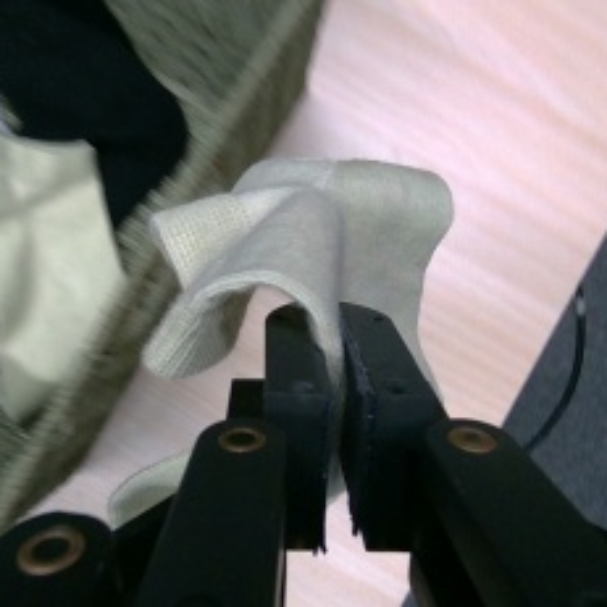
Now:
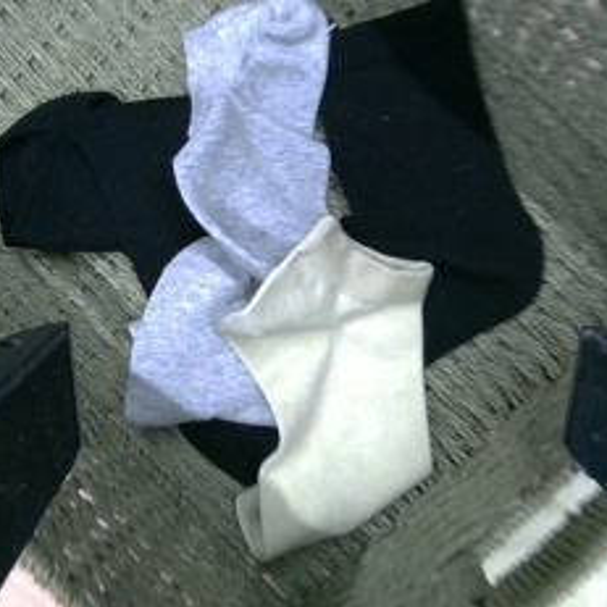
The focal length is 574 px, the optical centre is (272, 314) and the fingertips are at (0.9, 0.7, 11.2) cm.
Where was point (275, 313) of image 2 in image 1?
out of view
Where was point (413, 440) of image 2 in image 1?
[117, 289]
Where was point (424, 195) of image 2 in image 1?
[73, 91]
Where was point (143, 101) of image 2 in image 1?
out of view
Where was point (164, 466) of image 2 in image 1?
out of view
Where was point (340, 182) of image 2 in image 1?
[8, 99]
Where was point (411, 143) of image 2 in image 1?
[52, 52]
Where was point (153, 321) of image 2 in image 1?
out of view
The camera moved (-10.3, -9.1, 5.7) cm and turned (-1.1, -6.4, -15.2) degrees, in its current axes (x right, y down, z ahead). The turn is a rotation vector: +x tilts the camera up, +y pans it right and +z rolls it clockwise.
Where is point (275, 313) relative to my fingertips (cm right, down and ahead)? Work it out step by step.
Match in image 1: out of view, so can't triangulate
Depth by eye ≈ 22.3 cm
Right of the camera = (x − centre x) × depth / focal length = (275 − 272) × 22.3 / 574 = 0.1 cm
Down from the camera = (y − centre y) × depth / focal length = (313 − 314) × 22.3 / 574 = 0.0 cm
From the fingertips = (right, down, depth) − fingertips = (0.1, 0.0, 22.3) − (0.9, 0.7, 11.2) = (-0.8, -0.7, 11.1) cm
Is that point where the fingertips would close? no
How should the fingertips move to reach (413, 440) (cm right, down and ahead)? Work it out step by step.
Match in image 1: (117, 289)
Lens distortion: small
Without the rotation = (117, 289) rotated by (1.1, 6.4, 15.2) degrees = (196, 248)
Disparity in x = 196 − 413 = -217 px
Pixels from centre = 196 − 272 = -76 px
Depth = (focal length × move right − pixels from centre × move ahead) / disparity = (574 × (-10.3) − (-76) × 5.7) / (-217) = (-5912.2 − (-433.2)) / (-217) = -5479 / (-217) = 25.2 cm
Right of the camera = (x − centre x) × depth / focal length = (413 − 272) × 25.2 / 574 = 6.2 cm
Down from the camera = (y − centre y) × depth / focal length = (440 − 314) × 25.2 / 574 = 5.5 cm
From the fingertips = (right, down, depth) − fingertips = (6.2, 5.5, 25.2) − (0.9, 0.7, 11.2) = (5.3, 4.8, 14.0) cm
Is that point where the fingertips would close? no
